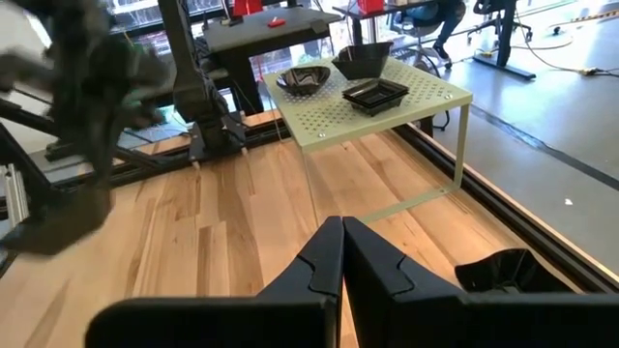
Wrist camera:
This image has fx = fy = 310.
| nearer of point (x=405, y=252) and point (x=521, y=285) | point (x=521, y=285) |
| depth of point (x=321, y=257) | 0.073 metres |
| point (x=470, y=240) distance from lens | 0.395 metres |
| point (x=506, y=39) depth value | 2.919 metres |
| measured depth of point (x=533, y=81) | 2.635 metres |
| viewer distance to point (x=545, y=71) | 2.744 metres |
